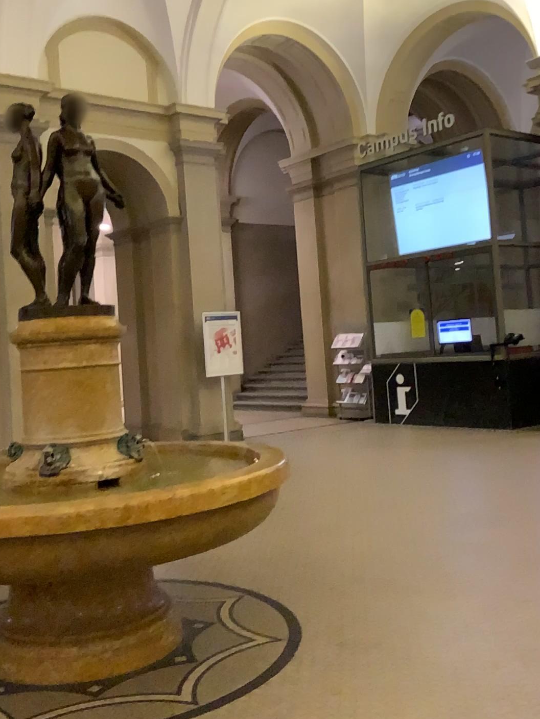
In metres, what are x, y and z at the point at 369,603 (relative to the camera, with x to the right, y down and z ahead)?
(0.48, 1.18, 4.05)

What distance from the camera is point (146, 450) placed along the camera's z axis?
13.4 feet

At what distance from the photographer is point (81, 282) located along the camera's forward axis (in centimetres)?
372

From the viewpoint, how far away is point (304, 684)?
126 inches

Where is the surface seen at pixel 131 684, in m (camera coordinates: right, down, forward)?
(-0.55, 1.28, 3.32)

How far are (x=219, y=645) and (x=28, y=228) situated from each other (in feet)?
6.74

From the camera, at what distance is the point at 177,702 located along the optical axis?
309cm

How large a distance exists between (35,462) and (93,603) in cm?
66

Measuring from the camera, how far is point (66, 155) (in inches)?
144

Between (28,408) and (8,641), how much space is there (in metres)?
0.97

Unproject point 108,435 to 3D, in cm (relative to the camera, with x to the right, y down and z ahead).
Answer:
(-74, 35, 375)

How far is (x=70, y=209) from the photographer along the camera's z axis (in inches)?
144

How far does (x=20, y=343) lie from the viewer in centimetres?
359

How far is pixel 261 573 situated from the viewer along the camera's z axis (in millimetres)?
4594

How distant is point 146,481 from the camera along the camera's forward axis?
133 inches
